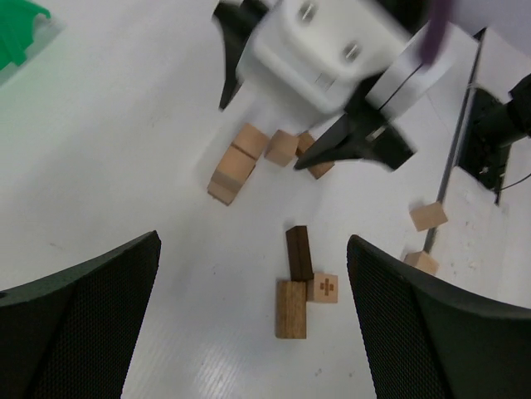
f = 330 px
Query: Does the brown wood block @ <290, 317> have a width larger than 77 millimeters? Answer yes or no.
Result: No
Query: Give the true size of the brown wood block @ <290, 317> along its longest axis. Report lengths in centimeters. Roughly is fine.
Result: Approximately 6 centimeters
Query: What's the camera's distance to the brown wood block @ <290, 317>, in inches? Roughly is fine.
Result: Approximately 14 inches
